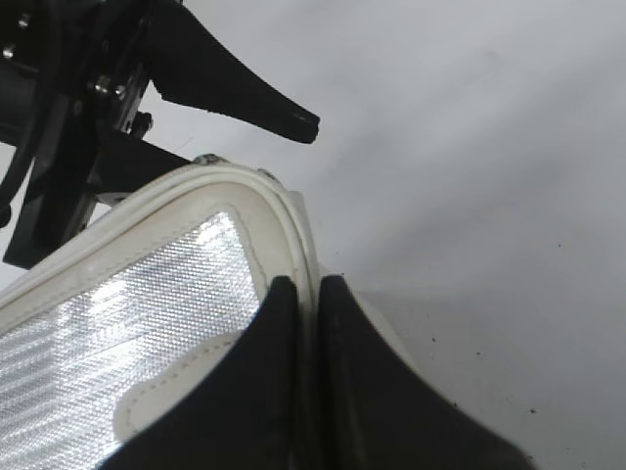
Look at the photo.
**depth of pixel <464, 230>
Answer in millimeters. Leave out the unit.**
246

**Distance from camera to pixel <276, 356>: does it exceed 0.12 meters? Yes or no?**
no

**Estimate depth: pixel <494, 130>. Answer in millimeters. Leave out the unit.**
262

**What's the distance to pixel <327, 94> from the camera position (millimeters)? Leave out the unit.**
330

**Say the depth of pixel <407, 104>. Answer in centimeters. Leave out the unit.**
29.5

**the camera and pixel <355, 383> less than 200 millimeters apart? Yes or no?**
yes

